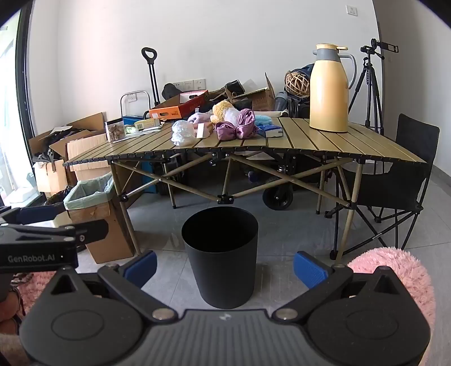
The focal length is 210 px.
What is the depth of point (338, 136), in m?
0.560
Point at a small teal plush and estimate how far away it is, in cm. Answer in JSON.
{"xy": [260, 120], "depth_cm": 57.7}
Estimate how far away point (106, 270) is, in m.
0.078
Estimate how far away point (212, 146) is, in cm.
49.3
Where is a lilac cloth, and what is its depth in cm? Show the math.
Location: (226, 131)
Edges: (215, 131), (254, 121)
Apparent span = sqrt((254 - 215)^2 + (131 - 121)^2) = 40 px
Physical span ≈ 10.1 cm
Distance from the camera = focal length * physical span / apparent span = 210 * 10.1 / 40 = 53.0 cm
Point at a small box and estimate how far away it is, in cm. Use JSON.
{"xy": [268, 131], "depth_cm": 53.0}
